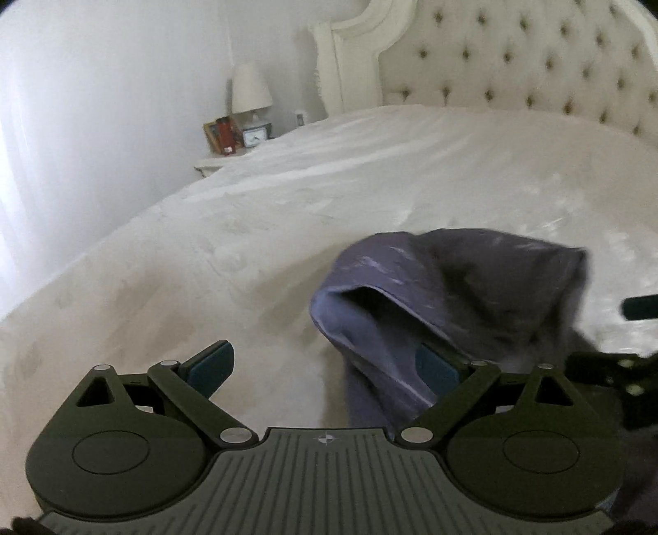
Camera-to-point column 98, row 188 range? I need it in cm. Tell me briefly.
Looks like 89.2 cm.
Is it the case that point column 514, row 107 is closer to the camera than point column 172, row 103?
yes
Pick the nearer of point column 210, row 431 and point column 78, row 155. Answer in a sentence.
It's point column 210, row 431.
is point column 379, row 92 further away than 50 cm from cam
yes
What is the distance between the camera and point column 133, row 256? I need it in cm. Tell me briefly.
Somewhere near 40.0 cm.
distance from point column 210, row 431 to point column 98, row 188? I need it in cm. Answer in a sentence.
My estimate is 123.7 cm.
